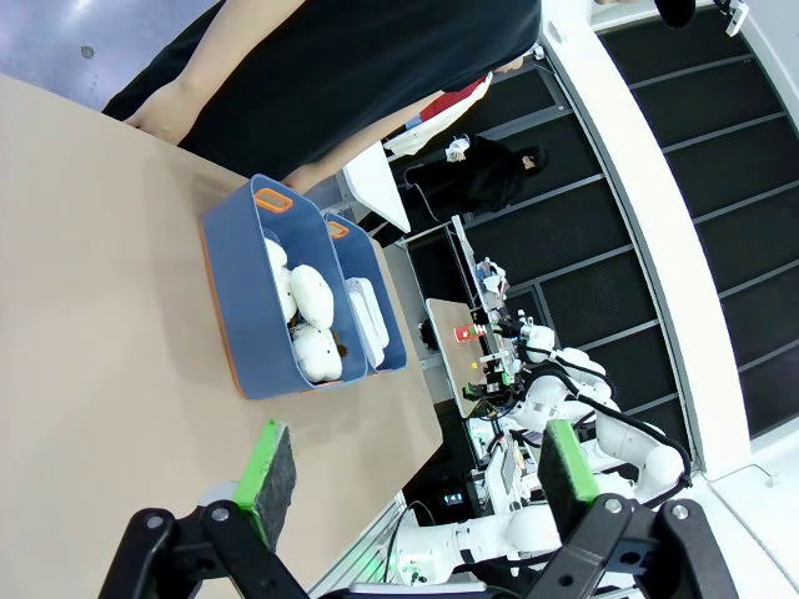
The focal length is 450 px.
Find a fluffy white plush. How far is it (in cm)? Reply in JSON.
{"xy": [312, 292], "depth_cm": 60.5}
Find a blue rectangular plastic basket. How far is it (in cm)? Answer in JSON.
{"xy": [259, 346], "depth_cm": 49.3}
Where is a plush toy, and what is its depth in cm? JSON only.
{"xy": [315, 348], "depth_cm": 62.2}
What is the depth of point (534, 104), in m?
4.61
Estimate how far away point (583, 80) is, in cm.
422.8
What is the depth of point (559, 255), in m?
4.75
